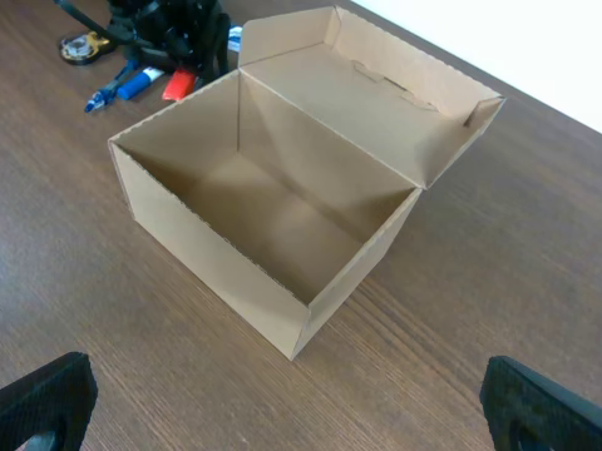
### What direction, left or right, puts the gripper in line with the box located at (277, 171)?
Left

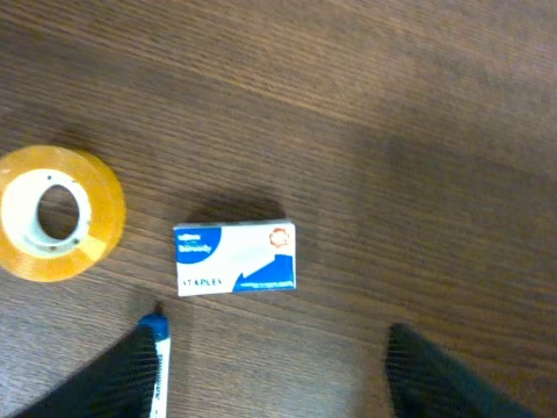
### What direction, left or right, puts the gripper in line with the yellow tape roll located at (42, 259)?
Left

